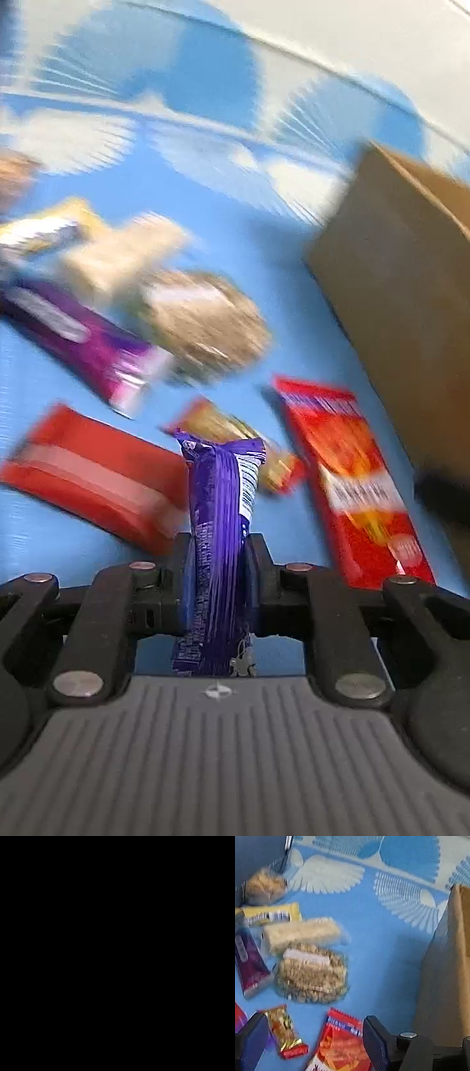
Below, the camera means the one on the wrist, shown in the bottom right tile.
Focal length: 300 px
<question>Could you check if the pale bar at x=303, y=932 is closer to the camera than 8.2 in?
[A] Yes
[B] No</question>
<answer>[B] No</answer>
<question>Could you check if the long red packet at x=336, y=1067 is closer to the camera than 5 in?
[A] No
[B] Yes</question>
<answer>[A] No</answer>
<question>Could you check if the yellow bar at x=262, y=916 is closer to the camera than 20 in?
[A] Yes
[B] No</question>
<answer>[A] Yes</answer>
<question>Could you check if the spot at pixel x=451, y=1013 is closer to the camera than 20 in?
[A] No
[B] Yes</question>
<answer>[B] Yes</answer>
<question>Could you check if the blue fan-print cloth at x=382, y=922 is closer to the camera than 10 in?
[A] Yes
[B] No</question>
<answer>[B] No</answer>
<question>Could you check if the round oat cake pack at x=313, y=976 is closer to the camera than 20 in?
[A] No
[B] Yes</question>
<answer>[B] Yes</answer>
